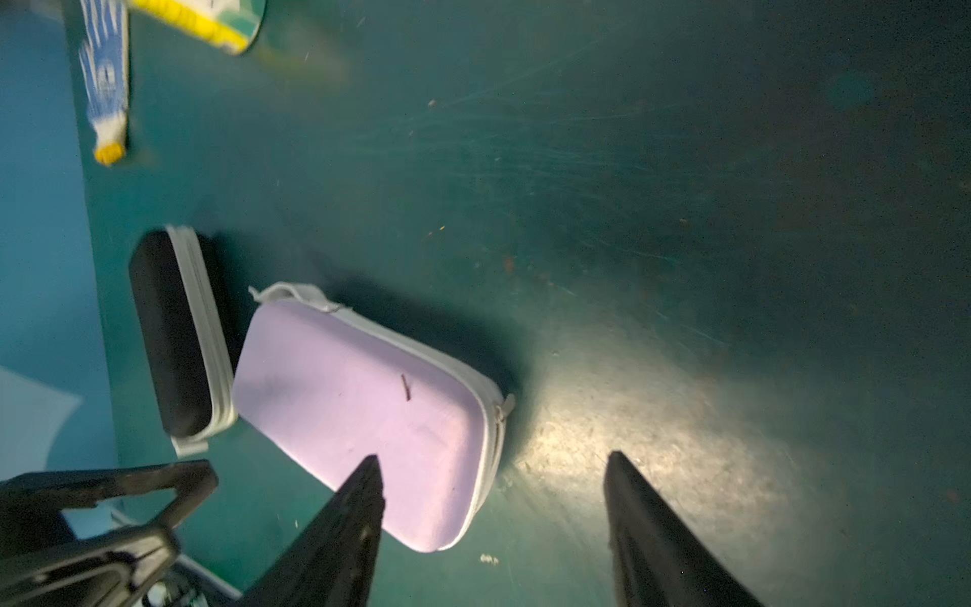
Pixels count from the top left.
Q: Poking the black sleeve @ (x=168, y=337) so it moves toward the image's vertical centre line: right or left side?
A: left
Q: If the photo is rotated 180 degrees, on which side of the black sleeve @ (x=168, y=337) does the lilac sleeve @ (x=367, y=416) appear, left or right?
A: left
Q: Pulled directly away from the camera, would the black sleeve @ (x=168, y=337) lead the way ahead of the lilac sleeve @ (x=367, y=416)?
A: yes
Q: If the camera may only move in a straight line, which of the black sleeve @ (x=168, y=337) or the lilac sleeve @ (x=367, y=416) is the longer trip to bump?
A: the black sleeve
